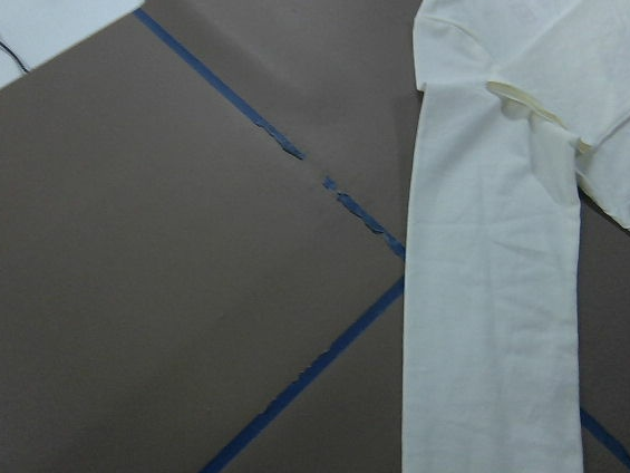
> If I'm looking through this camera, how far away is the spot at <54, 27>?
~65.9 cm
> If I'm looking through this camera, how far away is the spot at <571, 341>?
~40.1 cm
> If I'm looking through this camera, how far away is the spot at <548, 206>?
~45.1 cm
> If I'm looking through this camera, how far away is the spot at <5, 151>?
~46.0 cm
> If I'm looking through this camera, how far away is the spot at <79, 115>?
~47.8 cm
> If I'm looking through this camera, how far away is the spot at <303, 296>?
~41.2 cm
